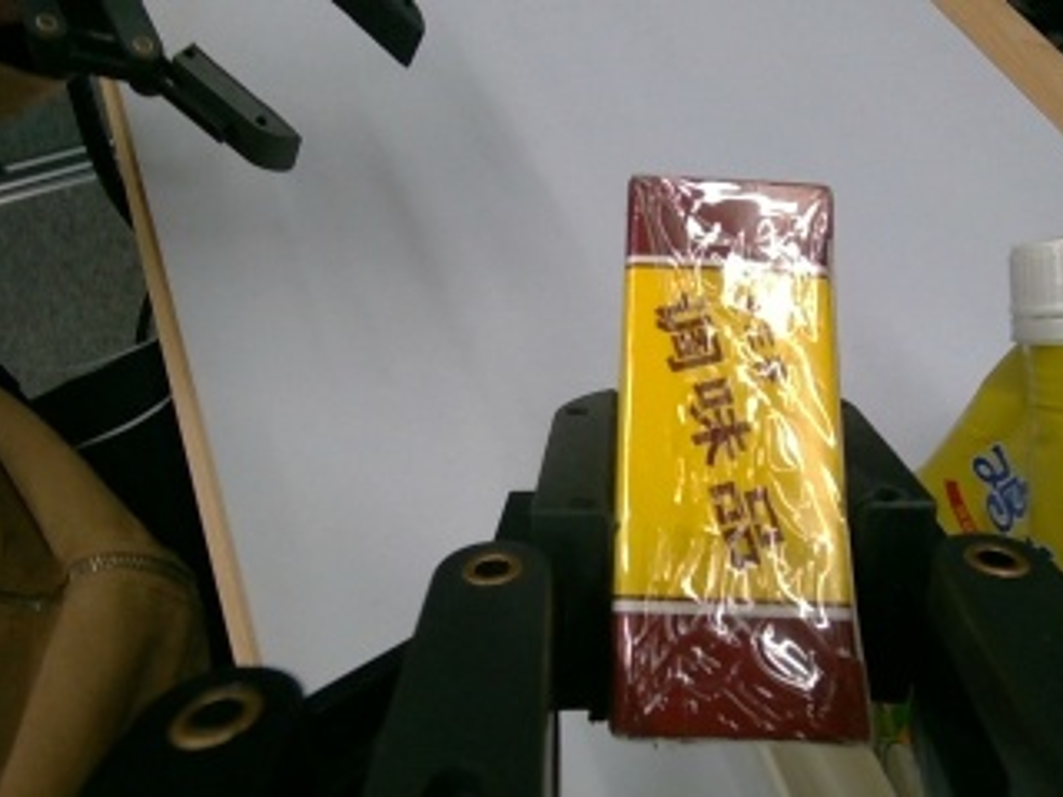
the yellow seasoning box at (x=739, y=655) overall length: 6.4 cm
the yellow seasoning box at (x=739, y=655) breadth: 2.5 cm
